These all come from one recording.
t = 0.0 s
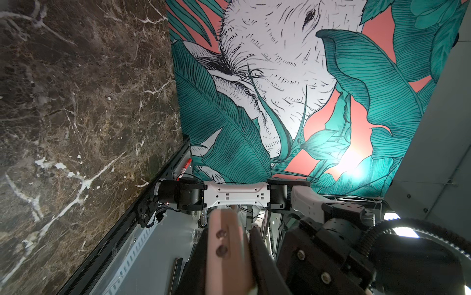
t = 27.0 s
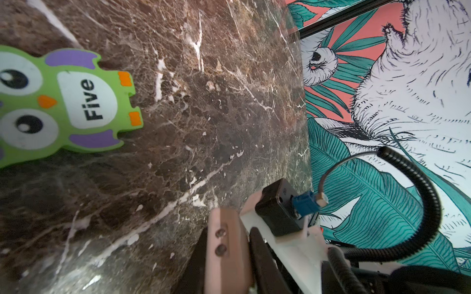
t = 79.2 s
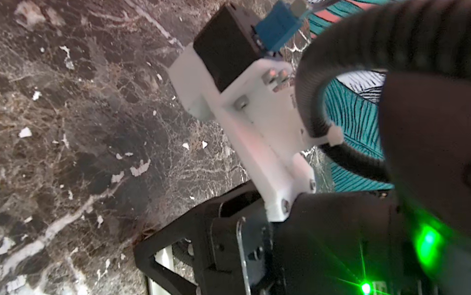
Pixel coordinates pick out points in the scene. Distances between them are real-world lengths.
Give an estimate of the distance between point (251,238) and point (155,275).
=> ~8.6 centimeters.
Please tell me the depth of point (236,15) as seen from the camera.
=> ~15.5 centimeters.
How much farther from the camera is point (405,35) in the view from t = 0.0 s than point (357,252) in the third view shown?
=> 41.7 centimeters.
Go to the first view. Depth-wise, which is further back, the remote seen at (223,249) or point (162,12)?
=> Point (162,12).
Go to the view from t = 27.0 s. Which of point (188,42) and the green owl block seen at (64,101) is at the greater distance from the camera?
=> Point (188,42).
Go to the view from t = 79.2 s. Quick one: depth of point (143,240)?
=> ~19.4 centimeters.
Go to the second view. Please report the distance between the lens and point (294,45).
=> ~61.9 centimeters.
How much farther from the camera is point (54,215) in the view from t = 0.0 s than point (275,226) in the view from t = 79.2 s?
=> 8.5 centimeters.
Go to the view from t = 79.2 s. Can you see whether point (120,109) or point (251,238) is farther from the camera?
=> Point (120,109).
